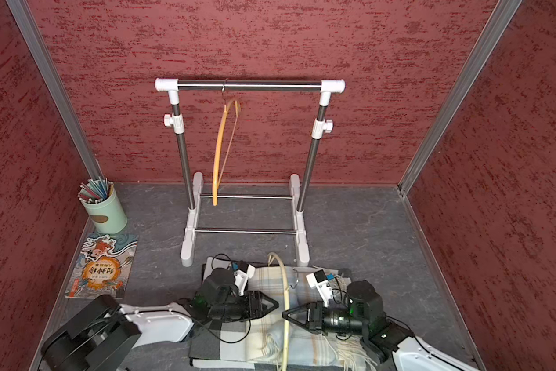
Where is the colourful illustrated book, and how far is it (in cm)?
(103, 270), 98.4 cm
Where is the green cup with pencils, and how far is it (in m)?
(98, 195), 1.039 m
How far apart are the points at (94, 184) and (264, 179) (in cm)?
61.6
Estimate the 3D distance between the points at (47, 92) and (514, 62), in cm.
125.0
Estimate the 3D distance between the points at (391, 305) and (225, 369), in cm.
51.4
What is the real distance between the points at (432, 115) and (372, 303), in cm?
73.9
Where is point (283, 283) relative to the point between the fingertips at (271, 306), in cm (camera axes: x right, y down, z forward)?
2.9, -6.3, -1.4
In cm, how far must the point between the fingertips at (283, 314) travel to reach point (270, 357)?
11.3
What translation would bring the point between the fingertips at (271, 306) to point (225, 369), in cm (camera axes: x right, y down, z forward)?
-12.0, 15.9, -1.7
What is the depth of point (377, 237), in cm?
108.7
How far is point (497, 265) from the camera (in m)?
0.823
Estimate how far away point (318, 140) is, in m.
0.849
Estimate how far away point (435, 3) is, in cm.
79.1
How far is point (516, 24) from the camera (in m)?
0.777
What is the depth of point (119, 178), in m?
1.254
